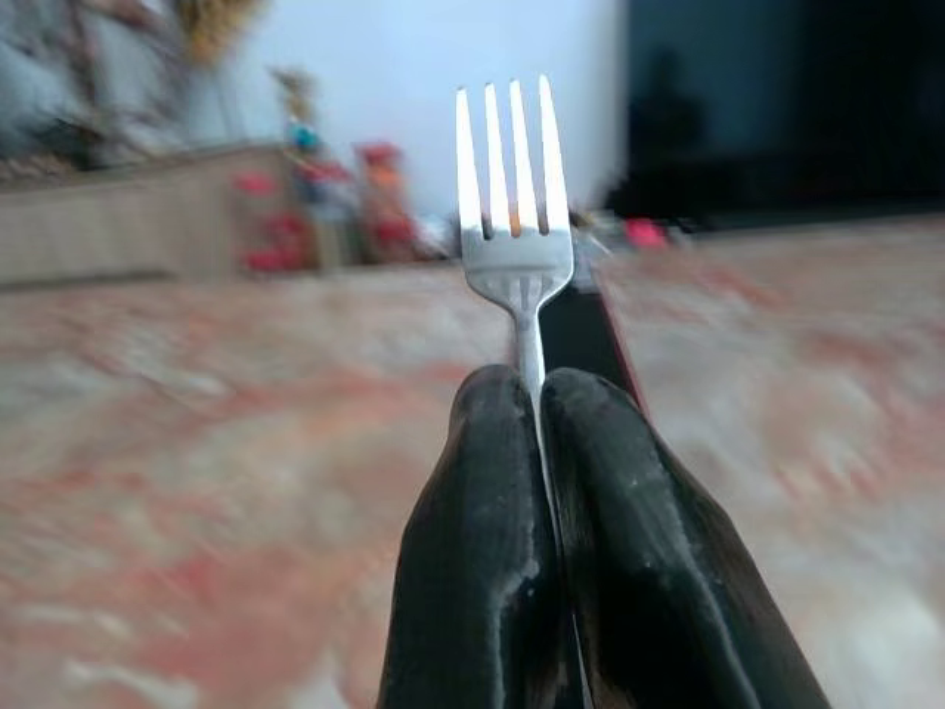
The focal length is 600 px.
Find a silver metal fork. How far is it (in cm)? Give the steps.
Pixel: (520, 272)
Endpoints: (462, 255), (571, 245)
Apparent size = √((571 − 462)² + (255 − 245)²) = 109 px
Physical size ≈ 2.3 cm
Depth = focal length × physical size / apparent size = 600 × 2.3 / 109 = 12.7 cm
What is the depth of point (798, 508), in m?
0.276
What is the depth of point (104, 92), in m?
0.893
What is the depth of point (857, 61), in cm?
79.7
